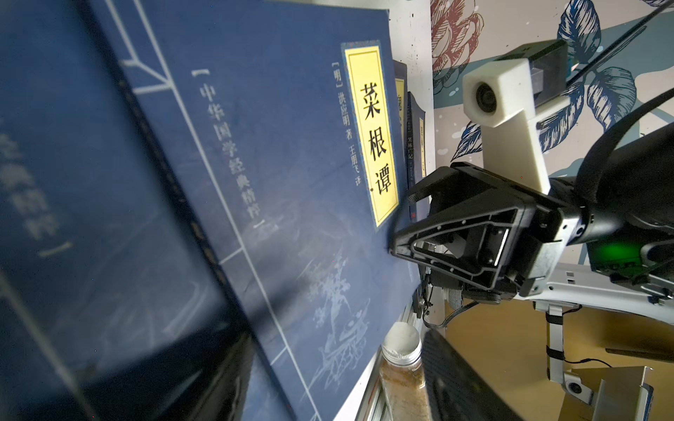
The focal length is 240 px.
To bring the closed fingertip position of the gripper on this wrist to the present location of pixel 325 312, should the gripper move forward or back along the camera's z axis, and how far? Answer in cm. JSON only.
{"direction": "forward", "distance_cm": 2.9}

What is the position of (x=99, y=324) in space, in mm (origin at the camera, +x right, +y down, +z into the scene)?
(-58, 27, 58)

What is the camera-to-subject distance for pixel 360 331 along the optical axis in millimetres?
149

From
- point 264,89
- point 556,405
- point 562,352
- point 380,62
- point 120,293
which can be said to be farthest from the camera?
point 556,405

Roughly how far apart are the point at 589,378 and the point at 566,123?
2.056 feet

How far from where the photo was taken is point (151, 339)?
67 mm

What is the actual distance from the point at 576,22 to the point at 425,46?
11.66 inches

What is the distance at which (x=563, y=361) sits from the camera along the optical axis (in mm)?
660

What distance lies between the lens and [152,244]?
0.07 m

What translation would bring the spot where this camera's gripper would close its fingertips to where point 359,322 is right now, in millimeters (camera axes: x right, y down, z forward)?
(15, 18, 53)

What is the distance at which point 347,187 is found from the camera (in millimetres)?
129

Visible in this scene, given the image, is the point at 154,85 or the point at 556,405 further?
the point at 556,405

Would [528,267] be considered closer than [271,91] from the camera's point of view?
No

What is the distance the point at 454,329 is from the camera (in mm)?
979

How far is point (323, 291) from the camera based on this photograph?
0.12m

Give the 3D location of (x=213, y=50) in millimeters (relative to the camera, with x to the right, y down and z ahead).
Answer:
(-37, -44, 71)

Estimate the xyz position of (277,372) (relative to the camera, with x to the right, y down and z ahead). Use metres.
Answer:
(-0.025, 0.068, 0.102)

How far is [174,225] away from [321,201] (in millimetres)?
60

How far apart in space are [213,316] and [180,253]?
25mm

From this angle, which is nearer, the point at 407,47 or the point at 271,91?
the point at 271,91

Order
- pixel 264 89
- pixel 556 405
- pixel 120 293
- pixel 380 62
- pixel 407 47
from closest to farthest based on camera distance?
1. pixel 120 293
2. pixel 264 89
3. pixel 380 62
4. pixel 407 47
5. pixel 556 405

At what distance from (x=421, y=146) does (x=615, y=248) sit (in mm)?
246

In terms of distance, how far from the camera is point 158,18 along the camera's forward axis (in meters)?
0.06

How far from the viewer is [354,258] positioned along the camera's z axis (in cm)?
13.9

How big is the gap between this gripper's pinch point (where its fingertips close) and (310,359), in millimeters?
33

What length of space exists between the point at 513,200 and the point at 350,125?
11.1 centimetres

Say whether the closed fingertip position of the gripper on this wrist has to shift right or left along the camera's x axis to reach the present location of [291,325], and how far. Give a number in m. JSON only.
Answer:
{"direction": "left", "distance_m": 0.019}
